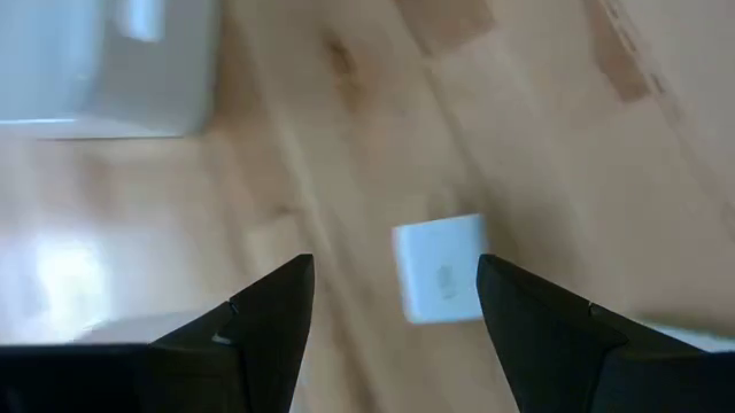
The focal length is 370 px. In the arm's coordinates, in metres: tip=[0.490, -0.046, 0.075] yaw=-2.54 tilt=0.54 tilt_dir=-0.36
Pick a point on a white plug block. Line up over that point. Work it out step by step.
White plug block: pixel (440, 247)
Spot straight below the gripper: (435, 263)
Gap right in the image ≈ 0.002 m
Gap up in the image ≈ 0.007 m
Image right, in the arm's axes = (cos(yaw), sin(yaw)) = (cos(-2.54), sin(-2.54)) = (-0.824, -0.566)
Image up, in the arm's axes = (-sin(yaw), cos(yaw)) = (0.566, -0.824)
Move = gap right · image right + gap up · image up = 0.002 · (-0.824, -0.566) + 0.007 · (0.566, -0.824) = (0.002, -0.007) m
Goal = tip + move = (0.490, -0.046) + (0.002, -0.007) = (0.492, -0.053) m
Length of the move = √(0.002² + (-0.007)²) = 0.007 m
Lined up already (within 0.02 m)? 0.007 < 0.02, so yes
